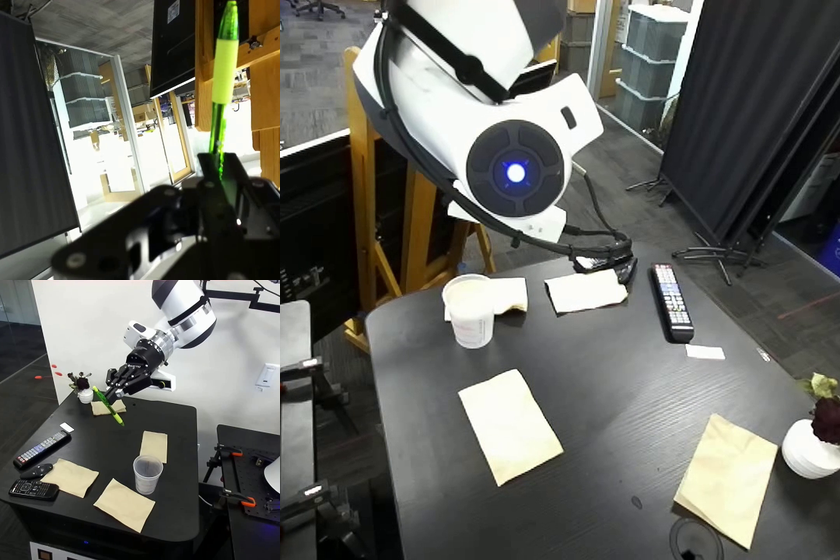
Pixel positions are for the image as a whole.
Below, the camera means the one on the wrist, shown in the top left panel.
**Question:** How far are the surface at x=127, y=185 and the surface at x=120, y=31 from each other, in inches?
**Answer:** 88.3 in

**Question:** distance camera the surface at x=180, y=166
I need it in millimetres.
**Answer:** 5774 mm

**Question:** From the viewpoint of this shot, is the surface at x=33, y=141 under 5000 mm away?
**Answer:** Yes

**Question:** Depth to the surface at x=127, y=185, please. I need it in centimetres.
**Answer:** 442.6 cm

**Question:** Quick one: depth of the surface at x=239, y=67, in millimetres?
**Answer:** 790 mm

